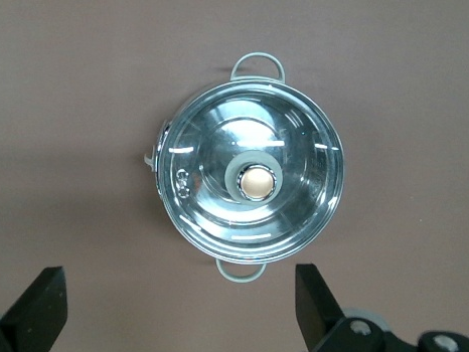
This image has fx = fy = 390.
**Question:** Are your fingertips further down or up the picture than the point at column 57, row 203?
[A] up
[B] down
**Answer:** [B]

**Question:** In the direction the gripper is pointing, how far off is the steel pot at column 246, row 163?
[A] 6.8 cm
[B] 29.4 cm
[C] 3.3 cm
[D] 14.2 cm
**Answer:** [B]

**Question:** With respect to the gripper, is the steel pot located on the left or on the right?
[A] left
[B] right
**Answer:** [B]

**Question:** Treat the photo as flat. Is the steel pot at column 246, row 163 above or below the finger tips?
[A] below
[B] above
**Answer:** [B]

